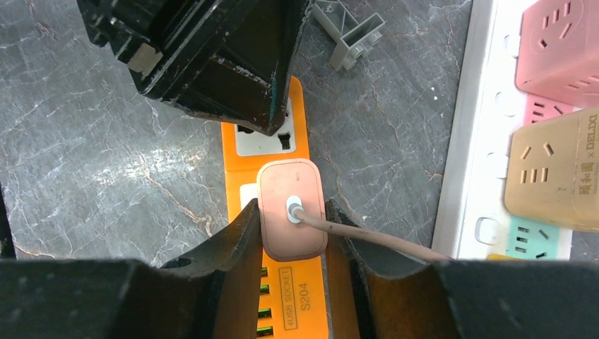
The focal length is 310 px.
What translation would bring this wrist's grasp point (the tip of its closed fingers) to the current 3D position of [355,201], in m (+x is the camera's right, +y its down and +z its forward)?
(0.041, 0.004, 0.058)

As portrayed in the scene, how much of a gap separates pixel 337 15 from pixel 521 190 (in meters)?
0.156

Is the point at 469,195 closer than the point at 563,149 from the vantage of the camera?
No

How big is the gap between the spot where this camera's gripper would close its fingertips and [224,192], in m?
0.067

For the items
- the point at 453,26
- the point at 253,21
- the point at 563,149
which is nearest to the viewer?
the point at 253,21

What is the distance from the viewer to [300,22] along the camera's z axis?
0.378ft

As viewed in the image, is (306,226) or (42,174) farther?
(42,174)

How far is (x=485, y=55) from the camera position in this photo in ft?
0.662

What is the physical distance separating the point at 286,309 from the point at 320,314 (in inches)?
0.75

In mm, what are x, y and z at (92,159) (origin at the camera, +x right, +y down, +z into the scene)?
(-129, -7, 191)

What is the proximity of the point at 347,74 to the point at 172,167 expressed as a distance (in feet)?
0.446

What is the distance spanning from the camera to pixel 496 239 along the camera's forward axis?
18.3 centimetres

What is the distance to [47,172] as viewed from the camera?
18.6cm

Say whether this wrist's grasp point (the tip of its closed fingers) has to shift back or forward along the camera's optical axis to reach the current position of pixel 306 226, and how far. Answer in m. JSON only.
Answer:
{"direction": "back", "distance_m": 0.025}

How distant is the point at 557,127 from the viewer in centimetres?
16.1

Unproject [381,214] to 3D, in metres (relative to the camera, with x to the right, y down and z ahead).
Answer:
(0.057, 0.030, 0.209)

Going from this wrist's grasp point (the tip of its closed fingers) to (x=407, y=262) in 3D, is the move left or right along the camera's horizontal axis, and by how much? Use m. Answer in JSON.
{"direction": "right", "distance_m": 0.029}

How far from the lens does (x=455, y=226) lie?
0.187 m

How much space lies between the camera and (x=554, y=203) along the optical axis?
0.502 ft

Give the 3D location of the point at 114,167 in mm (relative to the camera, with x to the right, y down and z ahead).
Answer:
(-116, -2, 192)

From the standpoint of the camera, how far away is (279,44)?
0.410ft

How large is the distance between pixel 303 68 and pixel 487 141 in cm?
13.0

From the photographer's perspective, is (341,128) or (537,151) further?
(341,128)

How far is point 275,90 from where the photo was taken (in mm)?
142

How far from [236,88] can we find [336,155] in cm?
10.0

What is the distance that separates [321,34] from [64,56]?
17.2 centimetres

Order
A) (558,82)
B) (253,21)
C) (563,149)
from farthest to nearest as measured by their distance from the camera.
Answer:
(558,82) > (563,149) > (253,21)
